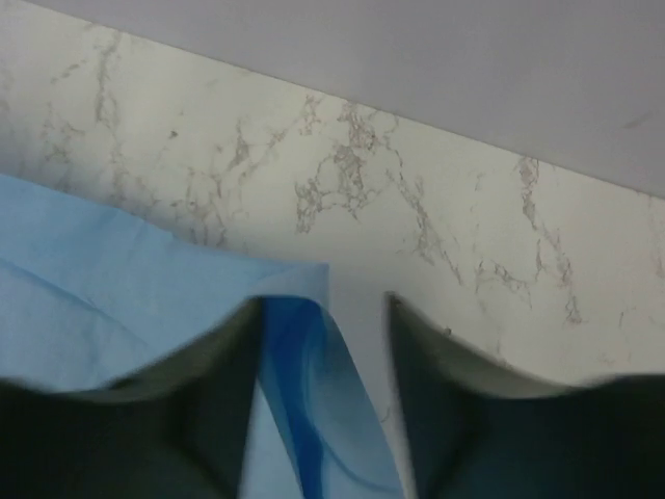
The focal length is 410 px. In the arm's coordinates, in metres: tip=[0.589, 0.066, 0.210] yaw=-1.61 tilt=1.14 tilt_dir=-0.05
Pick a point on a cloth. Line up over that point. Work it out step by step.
Cloth: pixel (105, 293)
Spot straight below the gripper: (326, 340)
Gap right in the image ≈ -0.183 m
Gap up in the image ≈ 0.038 m
Image right, in the arm's axes = (cos(yaw), sin(yaw)) = (cos(-1.61), sin(-1.61)) = (-0.039, -0.999)
Image up, in the arm's axes = (-sin(yaw), cos(yaw)) = (0.999, -0.039)
Move = gap right × image right + gap up × image up = -0.183 × (-0.039, -0.999) + 0.038 × (0.999, -0.039) = (0.045, 0.181) m
New position = tip + move = (0.589, 0.066) + (0.045, 0.181) = (0.634, 0.247) m
Distance to move = √(0.045² + 0.181²) = 0.187 m
Already lined up (within 0.02 m)? 0.187 ≥ 0.02, so no
